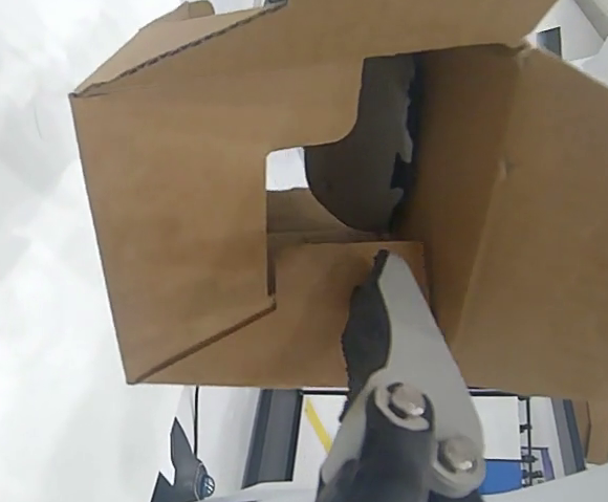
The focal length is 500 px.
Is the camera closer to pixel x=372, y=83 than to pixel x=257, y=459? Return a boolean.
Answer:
True
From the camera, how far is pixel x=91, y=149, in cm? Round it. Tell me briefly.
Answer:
Roughly 9 centimetres from the viewpoint.
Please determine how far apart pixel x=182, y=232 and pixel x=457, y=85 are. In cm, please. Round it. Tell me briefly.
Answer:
approx 6 centimetres
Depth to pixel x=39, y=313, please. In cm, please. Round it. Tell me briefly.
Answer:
31 centimetres, roughly.
